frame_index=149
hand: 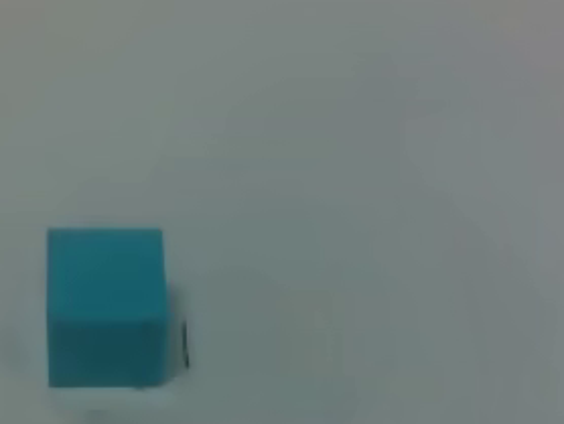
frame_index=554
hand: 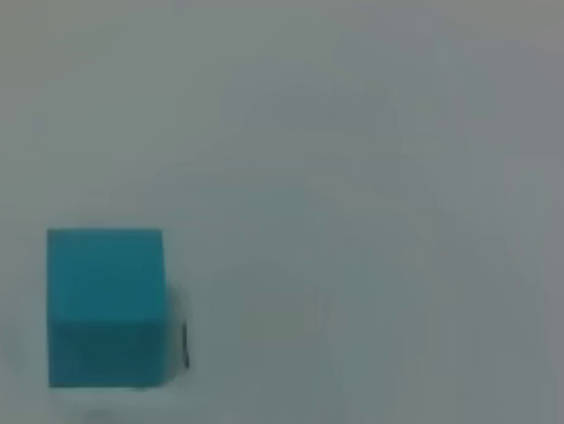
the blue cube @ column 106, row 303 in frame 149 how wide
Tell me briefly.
Approximately 0.040 meters.
